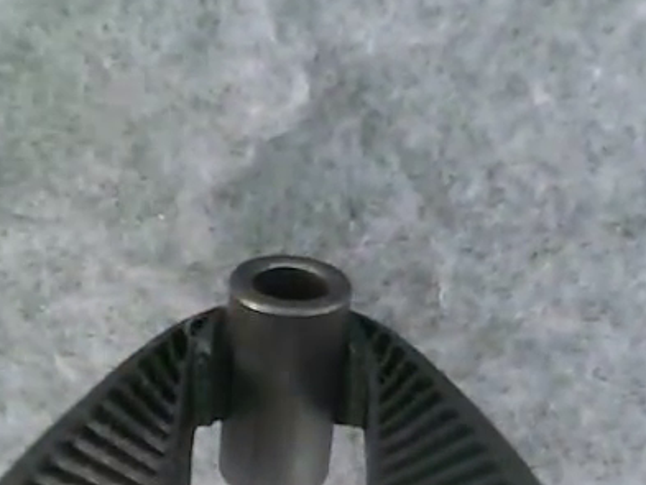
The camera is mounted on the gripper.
Pixel (152, 410) has a depth from the camera of 10.2 cm.
Between pixel (581, 383) and pixel (466, 469), the lens is nearest to pixel (466, 469).
The straight-line distance between pixel (581, 383) and pixel (378, 380) is 4.5 cm.
